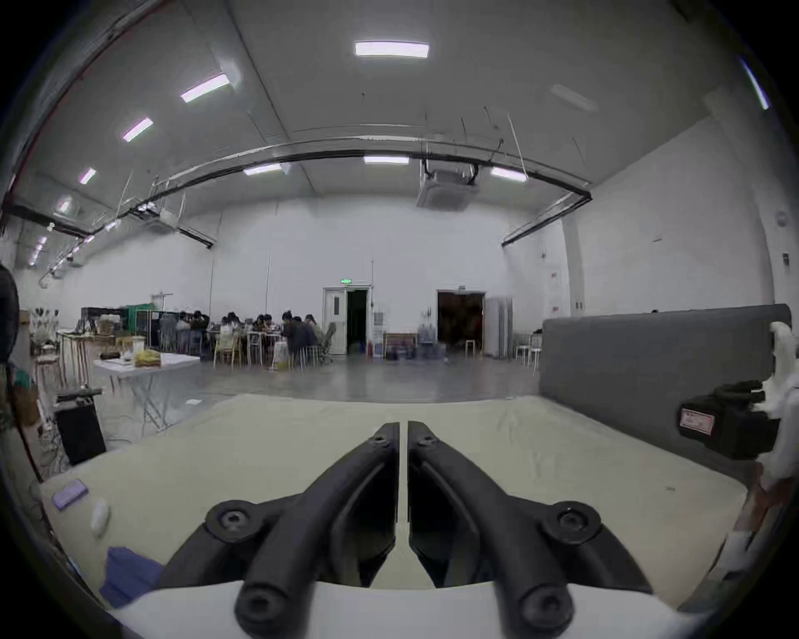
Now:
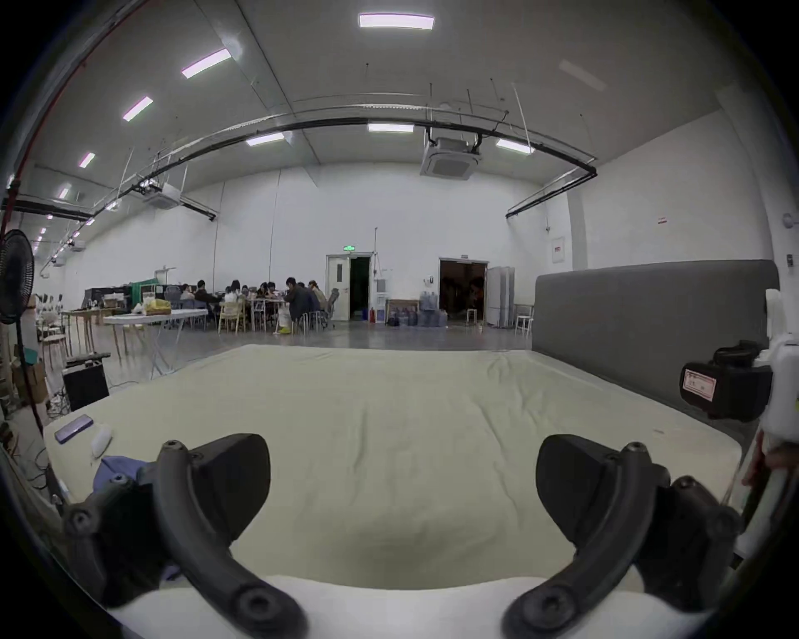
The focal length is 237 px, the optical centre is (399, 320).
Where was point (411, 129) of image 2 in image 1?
[407, 160]
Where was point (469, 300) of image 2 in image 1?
[466, 329]
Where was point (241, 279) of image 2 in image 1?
[237, 311]
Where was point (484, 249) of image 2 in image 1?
[481, 278]
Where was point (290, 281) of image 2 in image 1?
[286, 316]
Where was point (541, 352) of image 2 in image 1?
[549, 399]
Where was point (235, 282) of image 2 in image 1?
[231, 314]
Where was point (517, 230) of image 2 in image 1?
[513, 258]
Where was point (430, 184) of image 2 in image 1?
[426, 215]
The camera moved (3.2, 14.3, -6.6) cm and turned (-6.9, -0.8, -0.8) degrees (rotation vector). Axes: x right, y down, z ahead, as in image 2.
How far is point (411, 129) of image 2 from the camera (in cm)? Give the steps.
In image 1: (407, 160)
Lens distortion: too large to triangulate
Depth ≈ 481.6 cm
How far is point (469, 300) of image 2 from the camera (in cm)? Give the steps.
In image 1: (466, 329)
Lens distortion: small
Without the rotation = (466, 329) rotated by (6.9, 0.8, 0.8) degrees = (470, 301)
Shift in x = 470 − 469 = 1 px, too small to triangulate
Depth ≈ 790.8 cm
